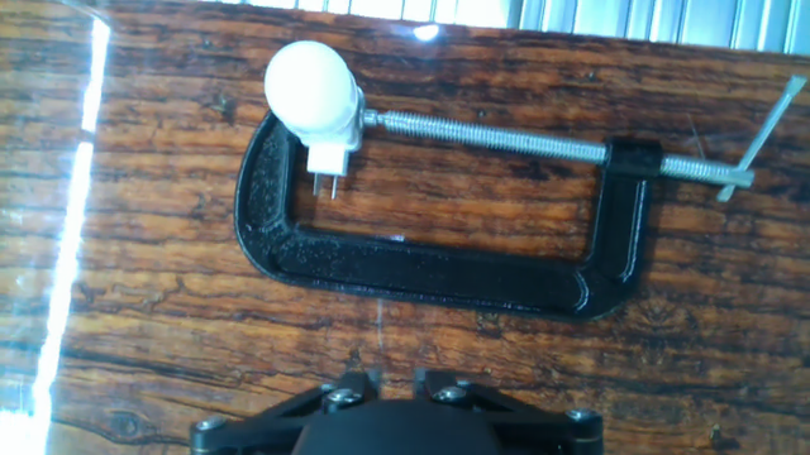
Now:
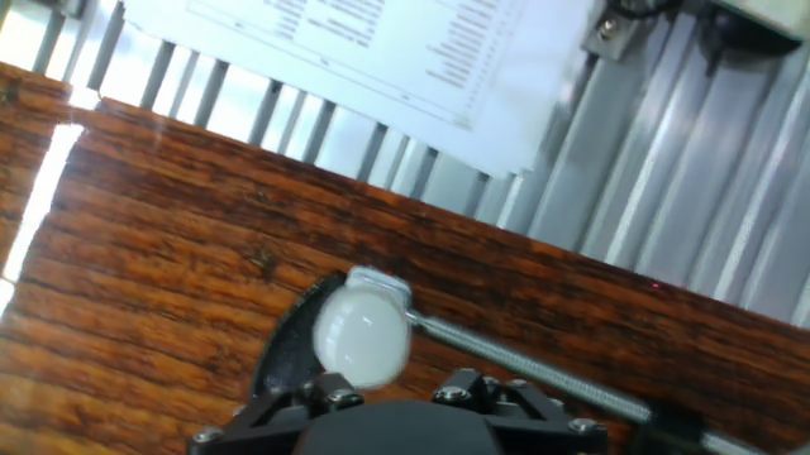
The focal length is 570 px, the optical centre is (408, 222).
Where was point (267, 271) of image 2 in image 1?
[229, 114]
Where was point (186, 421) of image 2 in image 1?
[184, 273]
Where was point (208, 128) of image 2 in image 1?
out of view
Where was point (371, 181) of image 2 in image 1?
[306, 7]
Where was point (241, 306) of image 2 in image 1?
[212, 152]
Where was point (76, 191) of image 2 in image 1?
[37, 81]
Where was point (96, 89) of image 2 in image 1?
out of view
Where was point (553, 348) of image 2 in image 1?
[511, 122]
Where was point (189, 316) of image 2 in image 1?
[166, 173]
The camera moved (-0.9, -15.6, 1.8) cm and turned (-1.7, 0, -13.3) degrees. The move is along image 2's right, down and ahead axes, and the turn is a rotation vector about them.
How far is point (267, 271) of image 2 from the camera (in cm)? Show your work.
In image 1: (229, 114)
Lens distortion: small
Corrected for the turn = (229, 114) rotated by (1.7, 0, 13.3) degrees = (260, 58)
Shift in y = 58 - 271 = -213 px
Pixels from centre = 58 - 222 = -164 px
Depth = (focal length · move down - pixels from centre · move ahead) / shift = (570 · (-15.6) - (-164) · 1.8) / (-213) = (-8892 - (-295.2)) / (-213) = -8596.8 / (-213) = 40.4 cm
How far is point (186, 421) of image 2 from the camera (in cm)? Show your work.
In image 1: (184, 273)
Lens distortion: small
Corrected for the turn = (184, 273) rotated by (1.7, 0, 13.3) degrees = (180, 203)
Shift in y = 203 - 421 = -218 px
Pixels from centre = 203 - 222 = -19 px
Depth = (focal length · move down - pixels from centre · move ahead) / shift = (570 · (-15.6) - (-19) · 1.8) / (-218) = (-8892 - (-34.2)) / (-218) = -8857.8 / (-218) = 40.6 cm
